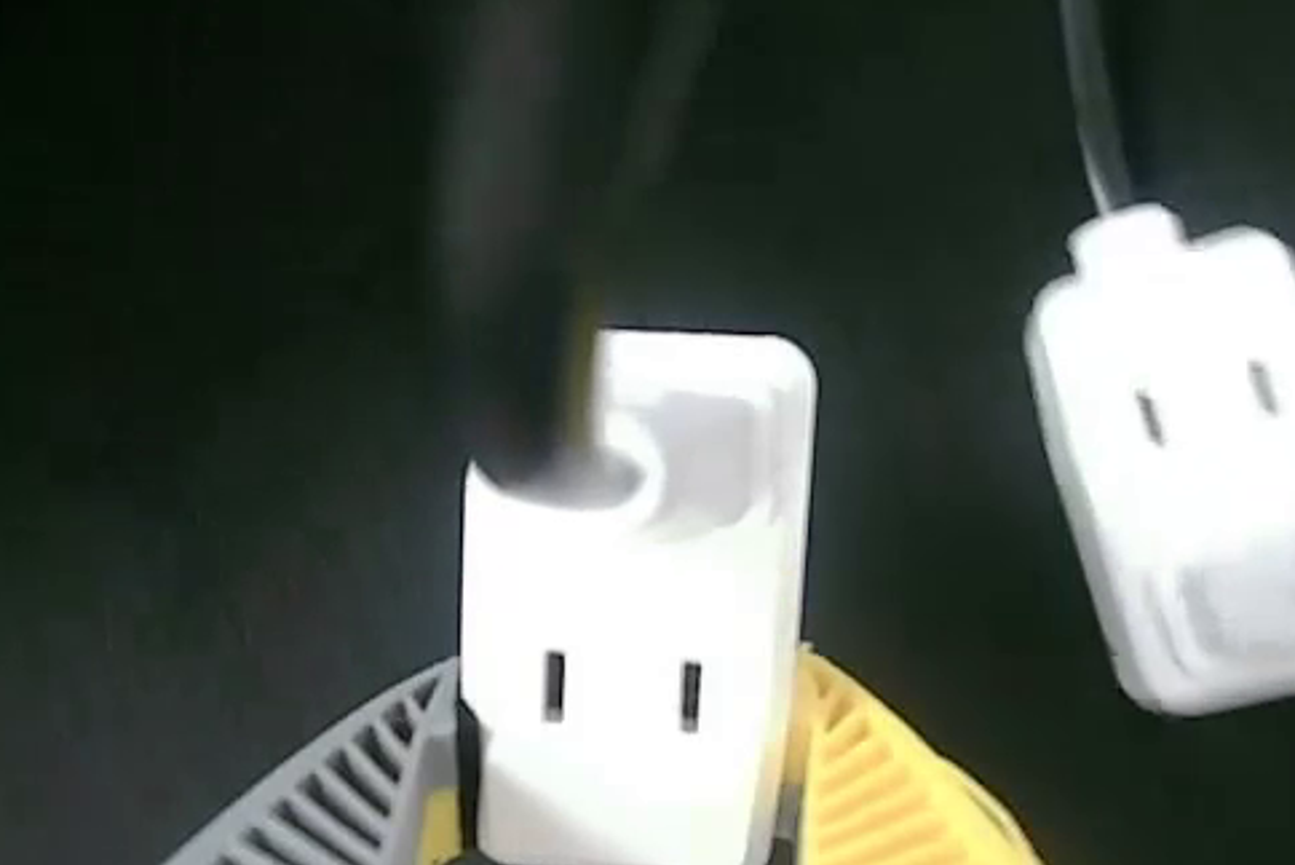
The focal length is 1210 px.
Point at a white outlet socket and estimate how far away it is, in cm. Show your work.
Position in the image: (632, 622)
Edge pixels: (462, 592), (801, 616)
Size in pixels = sqrt((801 - 462)^2 + (616 - 592)^2) = 340 px
True size ≈ 3.2 cm
Depth = focal length * true size / size in pixels = 1210 * 3.2 / 340 = 11.4 cm
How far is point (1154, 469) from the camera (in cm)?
12.8
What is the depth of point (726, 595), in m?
0.110
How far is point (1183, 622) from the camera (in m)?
0.127
